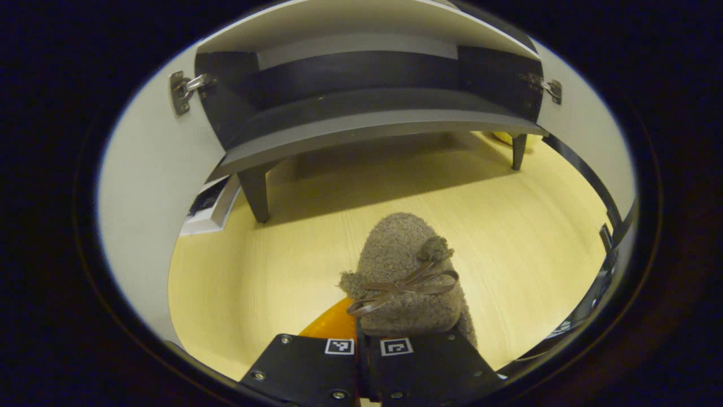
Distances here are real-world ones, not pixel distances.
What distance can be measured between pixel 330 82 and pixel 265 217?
317mm

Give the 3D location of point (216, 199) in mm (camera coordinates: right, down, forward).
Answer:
(-248, -14, 233)

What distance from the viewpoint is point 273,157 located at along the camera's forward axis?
147 mm

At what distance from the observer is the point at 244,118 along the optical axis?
220 mm

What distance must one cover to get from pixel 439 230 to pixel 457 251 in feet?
0.121

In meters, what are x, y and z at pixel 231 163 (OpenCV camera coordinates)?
(-0.128, -0.049, 0.139)

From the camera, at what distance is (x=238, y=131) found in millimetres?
205

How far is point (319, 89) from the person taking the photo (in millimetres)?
287

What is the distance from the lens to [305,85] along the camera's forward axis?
0.273 metres

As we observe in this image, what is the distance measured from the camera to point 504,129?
16.0 centimetres

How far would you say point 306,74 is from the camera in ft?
0.842

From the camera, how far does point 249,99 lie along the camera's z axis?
22.7 cm

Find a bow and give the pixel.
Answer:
[402,287]

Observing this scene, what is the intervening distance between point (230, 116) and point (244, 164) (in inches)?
5.21
